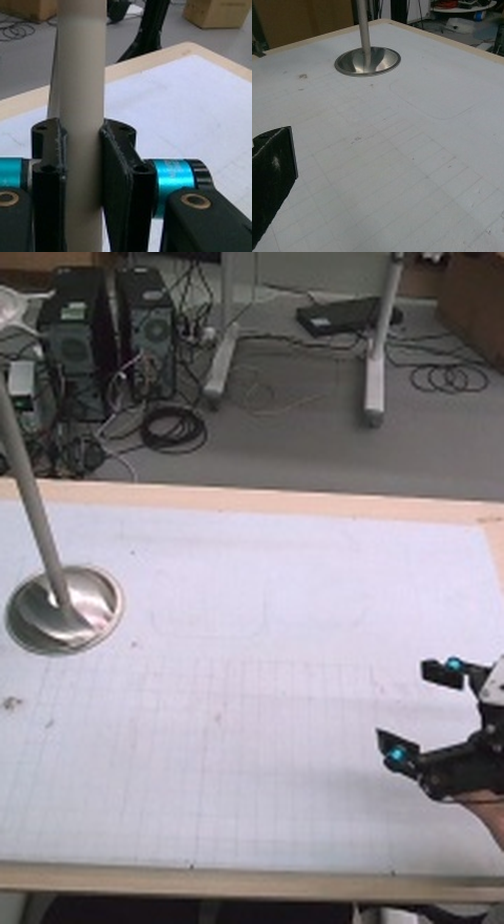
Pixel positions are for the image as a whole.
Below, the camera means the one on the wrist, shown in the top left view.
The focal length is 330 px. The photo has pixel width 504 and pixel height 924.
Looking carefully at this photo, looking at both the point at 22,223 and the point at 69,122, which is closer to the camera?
the point at 22,223

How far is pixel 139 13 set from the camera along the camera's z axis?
115.27 inches

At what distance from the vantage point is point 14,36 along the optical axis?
217.4 cm

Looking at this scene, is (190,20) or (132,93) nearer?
(132,93)

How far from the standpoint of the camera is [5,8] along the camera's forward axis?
8.016 ft

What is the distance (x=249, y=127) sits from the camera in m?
0.655

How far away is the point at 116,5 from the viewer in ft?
8.529

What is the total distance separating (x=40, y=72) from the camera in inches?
73.66

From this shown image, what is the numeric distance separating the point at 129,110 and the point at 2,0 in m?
2.249

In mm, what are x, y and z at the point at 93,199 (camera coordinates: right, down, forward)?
(-10, 22, 100)

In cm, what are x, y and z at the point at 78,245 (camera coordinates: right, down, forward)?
(-1.5, 3.7, 10.2)

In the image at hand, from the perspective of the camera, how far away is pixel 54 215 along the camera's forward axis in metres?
0.075

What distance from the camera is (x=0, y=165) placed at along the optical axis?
8.0cm

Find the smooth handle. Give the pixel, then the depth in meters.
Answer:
(80, 138), 0.097 meters

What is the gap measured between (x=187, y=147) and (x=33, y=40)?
1.864 metres

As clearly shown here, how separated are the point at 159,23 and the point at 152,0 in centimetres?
11.4

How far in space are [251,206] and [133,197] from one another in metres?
0.457
